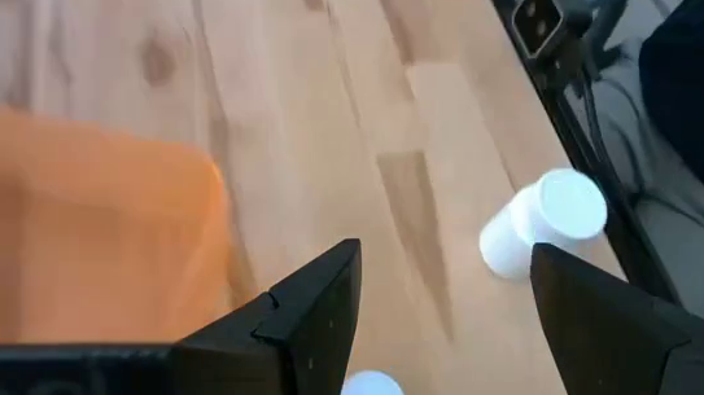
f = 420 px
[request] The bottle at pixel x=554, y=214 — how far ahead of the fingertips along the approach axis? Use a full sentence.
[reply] Counting only the direction the gripper points, the bottle at pixel x=554, y=214 is ahead of the jaw tips by 0.087 m.
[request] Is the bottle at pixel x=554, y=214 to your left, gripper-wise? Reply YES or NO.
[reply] NO
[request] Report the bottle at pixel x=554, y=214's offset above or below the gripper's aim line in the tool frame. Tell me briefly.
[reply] Go 0.023 m down.
